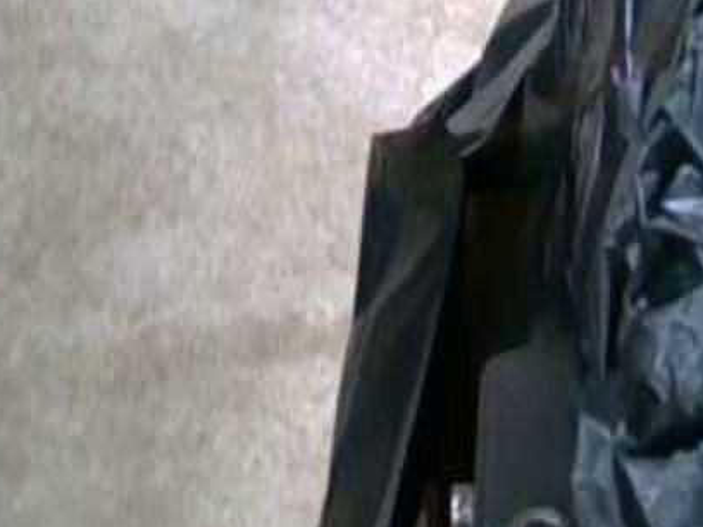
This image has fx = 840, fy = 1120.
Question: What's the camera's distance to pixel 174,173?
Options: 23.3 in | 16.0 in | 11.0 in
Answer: 23.3 in

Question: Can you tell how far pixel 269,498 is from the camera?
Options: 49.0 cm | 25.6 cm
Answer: 49.0 cm

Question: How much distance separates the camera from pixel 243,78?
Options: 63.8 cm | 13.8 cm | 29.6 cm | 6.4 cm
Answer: 63.8 cm

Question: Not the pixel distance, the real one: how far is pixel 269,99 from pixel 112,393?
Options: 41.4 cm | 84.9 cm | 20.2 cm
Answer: 20.2 cm

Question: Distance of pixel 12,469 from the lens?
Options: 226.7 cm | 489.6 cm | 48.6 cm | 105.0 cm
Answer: 48.6 cm

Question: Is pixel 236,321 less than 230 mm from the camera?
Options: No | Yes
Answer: No

